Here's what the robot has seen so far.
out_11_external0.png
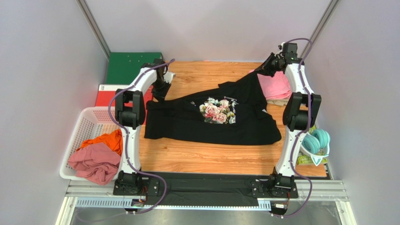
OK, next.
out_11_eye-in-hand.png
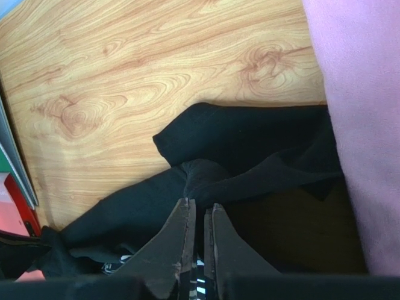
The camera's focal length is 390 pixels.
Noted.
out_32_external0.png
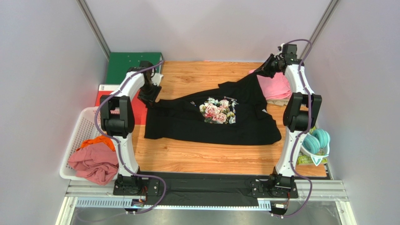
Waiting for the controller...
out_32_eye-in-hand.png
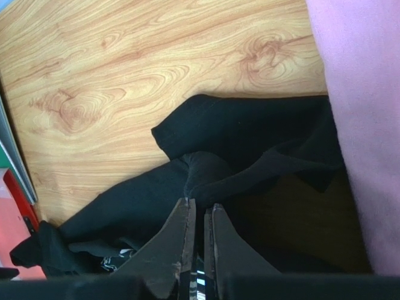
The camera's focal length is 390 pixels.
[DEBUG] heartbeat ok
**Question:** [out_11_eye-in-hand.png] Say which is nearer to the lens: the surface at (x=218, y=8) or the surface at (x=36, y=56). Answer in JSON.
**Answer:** {"result": "surface at (x=218, y=8)"}

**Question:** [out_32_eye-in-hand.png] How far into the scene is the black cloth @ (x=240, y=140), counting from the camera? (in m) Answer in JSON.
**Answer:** {"result_m": 0.294}

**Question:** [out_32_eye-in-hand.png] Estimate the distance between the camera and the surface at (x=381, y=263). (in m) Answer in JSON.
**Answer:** {"result_m": 0.203}

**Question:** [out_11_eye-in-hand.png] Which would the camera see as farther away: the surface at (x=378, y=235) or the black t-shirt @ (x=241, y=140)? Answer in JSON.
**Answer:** {"result": "black t-shirt @ (x=241, y=140)"}

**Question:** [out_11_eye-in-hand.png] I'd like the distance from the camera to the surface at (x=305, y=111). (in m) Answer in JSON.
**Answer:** {"result_m": 0.256}

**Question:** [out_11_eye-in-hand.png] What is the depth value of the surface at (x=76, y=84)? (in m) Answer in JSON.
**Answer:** {"result_m": 0.451}

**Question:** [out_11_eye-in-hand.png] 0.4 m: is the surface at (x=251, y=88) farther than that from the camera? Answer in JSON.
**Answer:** {"result": false}

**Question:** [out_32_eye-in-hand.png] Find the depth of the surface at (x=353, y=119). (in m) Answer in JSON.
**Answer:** {"result_m": 0.195}

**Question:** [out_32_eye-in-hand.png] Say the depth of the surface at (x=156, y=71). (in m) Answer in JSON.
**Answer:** {"result_m": 0.349}

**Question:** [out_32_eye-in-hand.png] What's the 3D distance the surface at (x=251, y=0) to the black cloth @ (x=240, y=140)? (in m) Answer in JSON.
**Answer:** {"result_m": 0.098}

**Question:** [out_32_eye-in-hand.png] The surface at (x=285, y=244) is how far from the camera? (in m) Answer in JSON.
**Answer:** {"result_m": 0.295}

